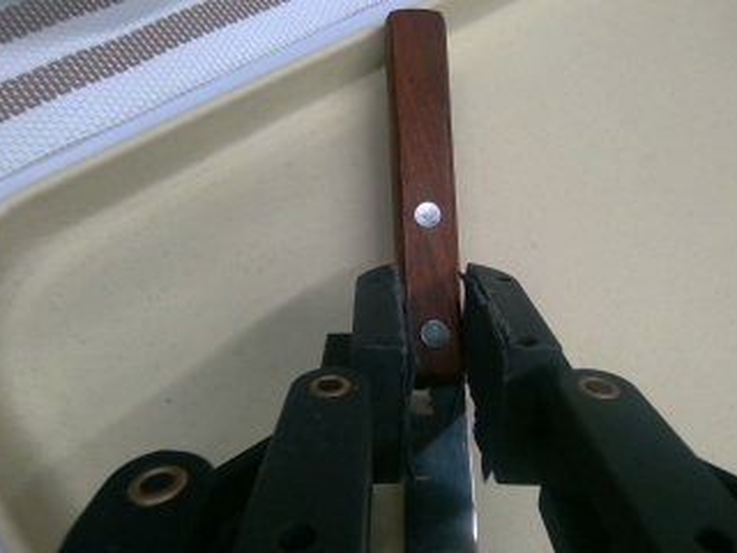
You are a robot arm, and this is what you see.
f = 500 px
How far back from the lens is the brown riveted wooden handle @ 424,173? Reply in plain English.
Looks like 9.8 centimeters.
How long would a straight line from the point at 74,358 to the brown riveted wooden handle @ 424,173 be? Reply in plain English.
approx 8.4 centimeters
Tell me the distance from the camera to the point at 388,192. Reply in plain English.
Roughly 13.6 centimeters from the viewpoint.
